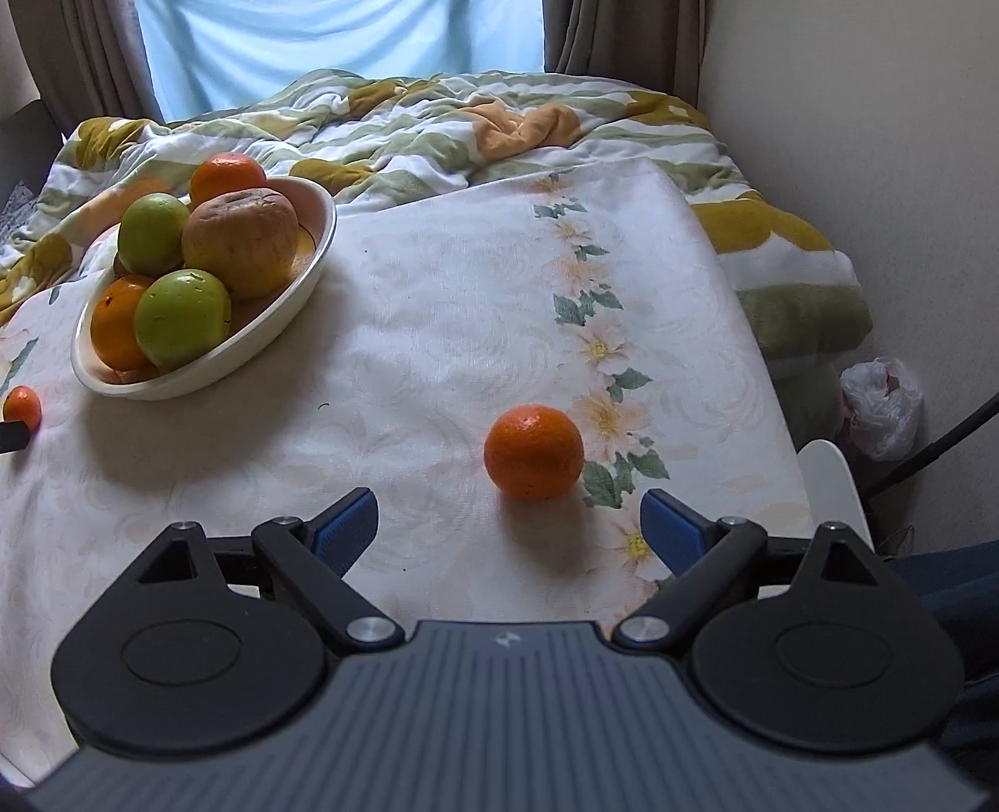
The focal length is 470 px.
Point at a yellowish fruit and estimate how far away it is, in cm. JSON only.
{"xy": [241, 238], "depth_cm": 20.2}
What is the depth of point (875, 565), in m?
0.061
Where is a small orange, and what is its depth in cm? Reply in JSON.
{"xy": [532, 452], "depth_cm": 16.2}
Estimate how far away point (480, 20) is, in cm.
108.8
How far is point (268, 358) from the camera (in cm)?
22.5
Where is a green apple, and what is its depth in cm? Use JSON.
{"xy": [185, 311], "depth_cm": 17.8}
